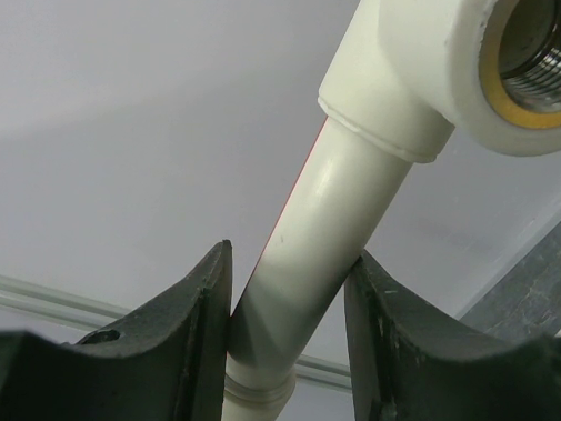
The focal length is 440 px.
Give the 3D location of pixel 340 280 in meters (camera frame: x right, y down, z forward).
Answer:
(0.017, 0.020, 0.125)

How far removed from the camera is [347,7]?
1.275 feet

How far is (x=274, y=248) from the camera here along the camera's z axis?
122 millimetres

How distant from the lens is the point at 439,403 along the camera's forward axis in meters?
0.054

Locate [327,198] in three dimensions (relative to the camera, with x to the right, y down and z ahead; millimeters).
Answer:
(12, -3, 110)

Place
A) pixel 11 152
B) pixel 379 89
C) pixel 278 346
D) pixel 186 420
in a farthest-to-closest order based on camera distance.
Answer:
pixel 11 152
pixel 278 346
pixel 379 89
pixel 186 420

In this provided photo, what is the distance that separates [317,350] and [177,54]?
487 mm

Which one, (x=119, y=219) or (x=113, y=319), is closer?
(x=119, y=219)

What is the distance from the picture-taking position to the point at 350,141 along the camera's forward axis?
10.4 cm

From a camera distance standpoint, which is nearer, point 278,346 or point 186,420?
point 186,420

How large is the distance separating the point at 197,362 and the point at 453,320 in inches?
1.92

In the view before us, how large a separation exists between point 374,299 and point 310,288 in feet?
0.097

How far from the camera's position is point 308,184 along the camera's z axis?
114 millimetres

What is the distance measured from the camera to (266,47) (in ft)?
1.353

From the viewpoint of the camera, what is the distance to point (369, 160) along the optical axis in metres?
0.104

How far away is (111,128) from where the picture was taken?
1.537 feet

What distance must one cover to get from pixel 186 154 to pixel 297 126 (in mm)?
128
